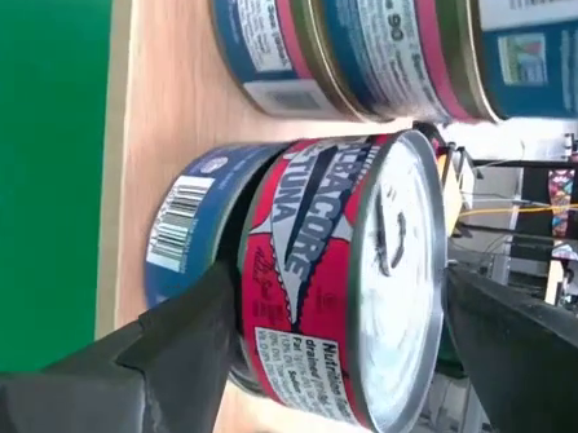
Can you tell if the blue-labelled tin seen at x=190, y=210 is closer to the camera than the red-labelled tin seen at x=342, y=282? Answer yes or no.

No

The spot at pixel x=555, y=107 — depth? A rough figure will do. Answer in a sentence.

Relative to the camera, the spot at pixel x=555, y=107 sits at a depth of 10 cm.

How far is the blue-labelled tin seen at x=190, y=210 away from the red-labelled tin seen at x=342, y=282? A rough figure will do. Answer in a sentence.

The 3D distance between the blue-labelled tin seen at x=190, y=210 and the red-labelled tin seen at x=342, y=282 comes to 5 cm.

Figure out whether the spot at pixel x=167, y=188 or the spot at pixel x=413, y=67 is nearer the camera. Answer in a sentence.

Of the spot at pixel x=413, y=67 and the spot at pixel x=167, y=188, the camera is closer to the spot at pixel x=413, y=67.

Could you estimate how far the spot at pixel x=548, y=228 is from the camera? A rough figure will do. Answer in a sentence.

The distance from the camera to the spot at pixel x=548, y=228 is 255 cm.

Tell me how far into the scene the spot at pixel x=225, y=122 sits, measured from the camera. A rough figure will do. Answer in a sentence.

The camera sees the spot at pixel x=225, y=122 at a depth of 15 cm.

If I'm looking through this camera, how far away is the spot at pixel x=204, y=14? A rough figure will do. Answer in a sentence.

The camera sees the spot at pixel x=204, y=14 at a depth of 14 cm.

